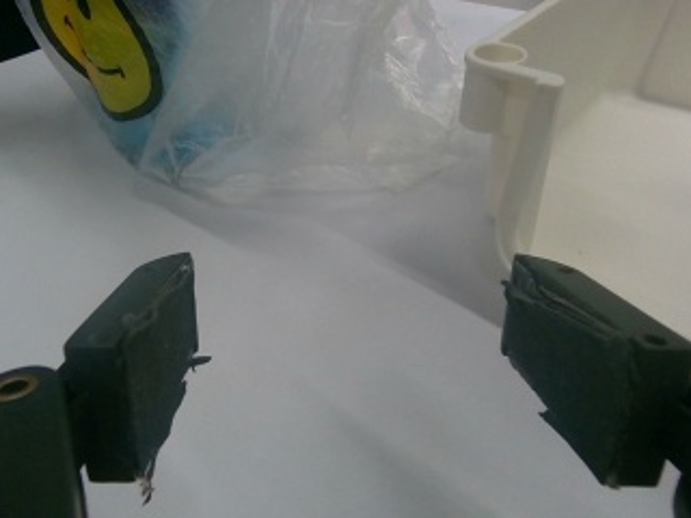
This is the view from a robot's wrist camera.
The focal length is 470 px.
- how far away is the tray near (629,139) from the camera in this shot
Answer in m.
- 0.269 m
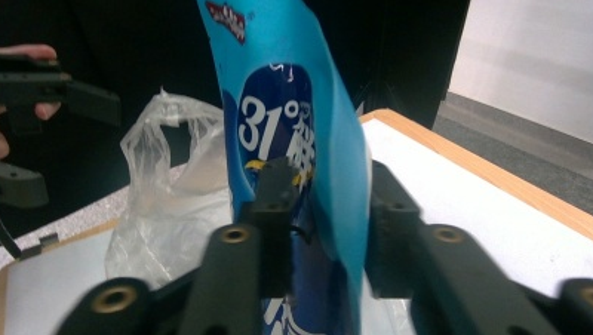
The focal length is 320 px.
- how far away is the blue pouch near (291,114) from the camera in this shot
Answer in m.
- 0.113 m
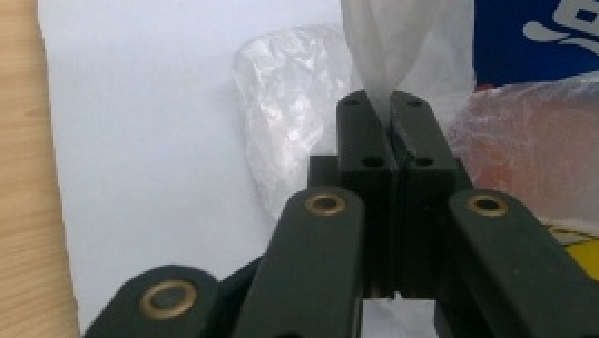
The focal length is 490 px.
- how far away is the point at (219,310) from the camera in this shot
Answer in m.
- 0.063 m
